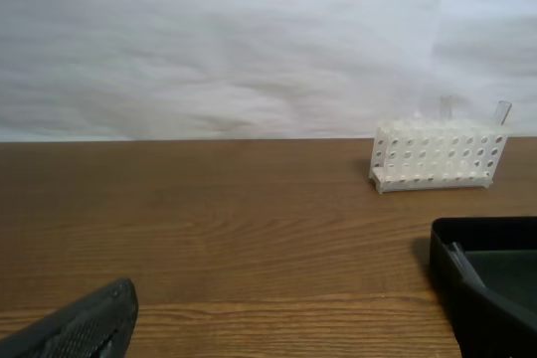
How far are the pincers' tips from the perforated white block near (432,154)? Give it in centimeters. Digits only.
40.9
